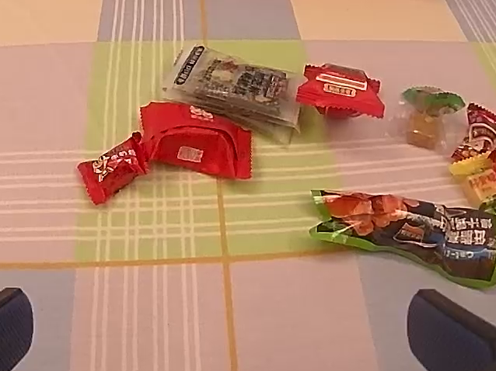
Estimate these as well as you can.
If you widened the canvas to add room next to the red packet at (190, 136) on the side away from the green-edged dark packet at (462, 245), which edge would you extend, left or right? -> left
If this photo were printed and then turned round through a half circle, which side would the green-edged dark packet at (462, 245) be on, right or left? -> left
